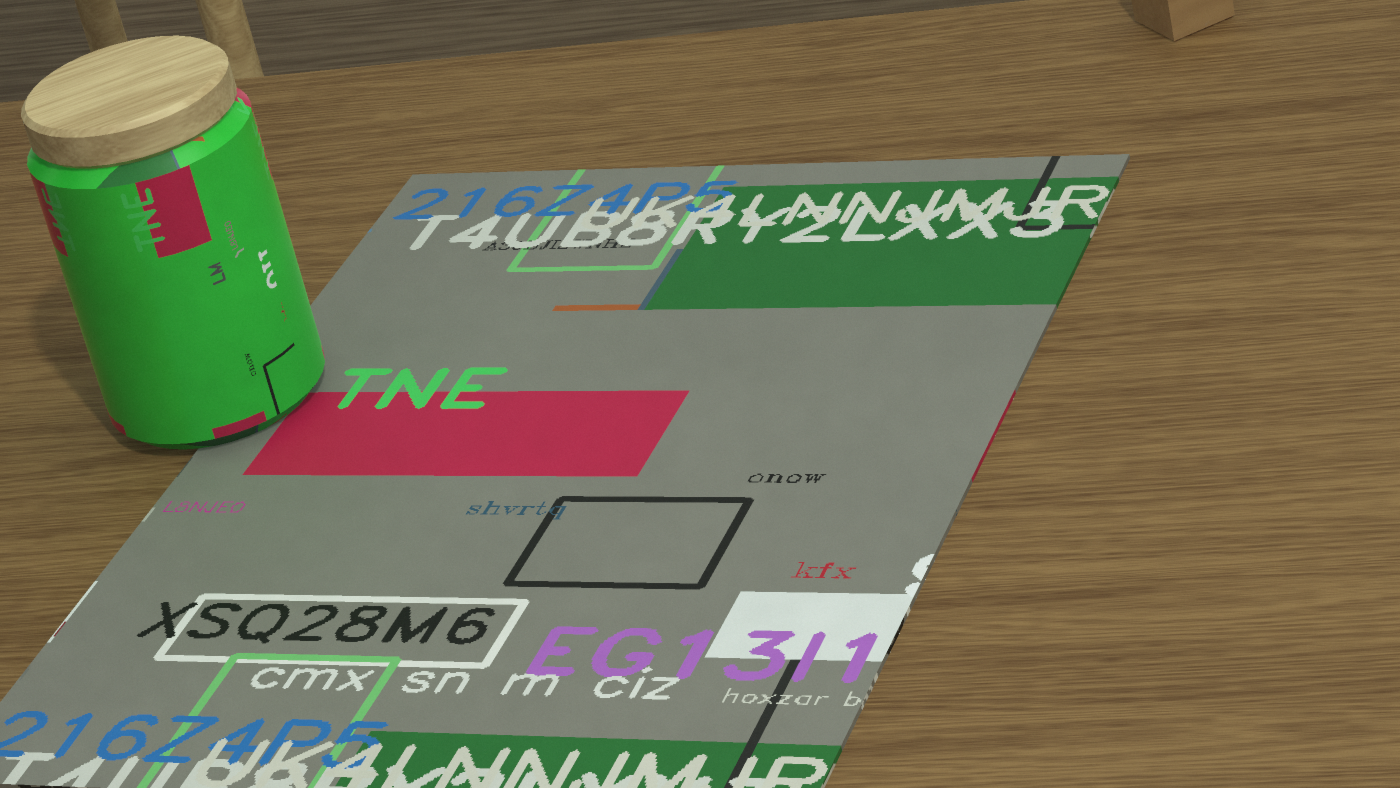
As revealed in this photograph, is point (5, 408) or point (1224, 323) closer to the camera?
point (1224, 323)

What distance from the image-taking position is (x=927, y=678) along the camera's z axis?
1162 mm

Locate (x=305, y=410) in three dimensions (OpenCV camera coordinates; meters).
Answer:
(-0.139, 0.006, 1.382)

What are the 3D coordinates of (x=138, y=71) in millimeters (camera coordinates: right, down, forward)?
(-193, -111, 1345)

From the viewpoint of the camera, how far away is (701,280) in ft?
4.610

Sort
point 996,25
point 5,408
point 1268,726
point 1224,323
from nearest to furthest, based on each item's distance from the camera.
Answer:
point 1268,726 < point 1224,323 < point 5,408 < point 996,25

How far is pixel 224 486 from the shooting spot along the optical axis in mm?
1347

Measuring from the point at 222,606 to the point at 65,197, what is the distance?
15.6 cm

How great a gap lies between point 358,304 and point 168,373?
112mm

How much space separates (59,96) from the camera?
134.1cm

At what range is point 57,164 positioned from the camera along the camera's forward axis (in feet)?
4.349

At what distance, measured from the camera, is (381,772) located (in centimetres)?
117.5

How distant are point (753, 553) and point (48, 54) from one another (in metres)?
2.216

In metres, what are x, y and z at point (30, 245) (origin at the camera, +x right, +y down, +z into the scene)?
(-0.266, -0.059, 1.552)

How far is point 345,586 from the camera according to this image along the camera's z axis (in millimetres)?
1273

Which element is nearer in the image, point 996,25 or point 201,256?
point 201,256

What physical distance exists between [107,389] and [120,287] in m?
0.052

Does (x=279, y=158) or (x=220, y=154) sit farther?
(x=279, y=158)

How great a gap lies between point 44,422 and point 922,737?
424mm

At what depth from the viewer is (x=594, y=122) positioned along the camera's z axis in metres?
1.542

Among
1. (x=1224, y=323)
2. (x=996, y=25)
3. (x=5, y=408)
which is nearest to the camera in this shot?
(x=1224, y=323)

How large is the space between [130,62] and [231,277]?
0.084 m

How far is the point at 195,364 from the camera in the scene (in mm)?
1351
